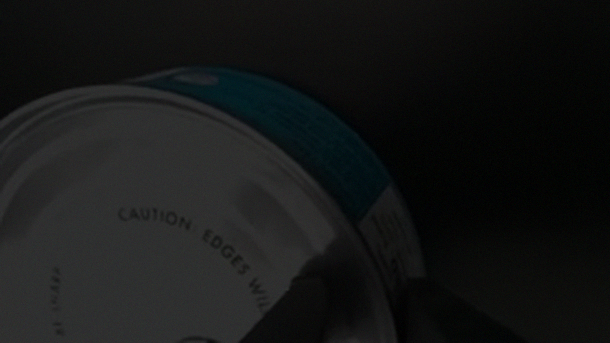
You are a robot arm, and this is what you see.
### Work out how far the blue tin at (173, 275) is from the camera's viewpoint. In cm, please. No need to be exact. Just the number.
12

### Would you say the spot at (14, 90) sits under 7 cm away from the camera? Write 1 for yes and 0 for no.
0

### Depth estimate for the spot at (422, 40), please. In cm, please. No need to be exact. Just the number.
12

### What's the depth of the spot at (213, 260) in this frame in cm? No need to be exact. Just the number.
11

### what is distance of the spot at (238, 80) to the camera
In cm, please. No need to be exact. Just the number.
12

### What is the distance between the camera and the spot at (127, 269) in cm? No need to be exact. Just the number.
12

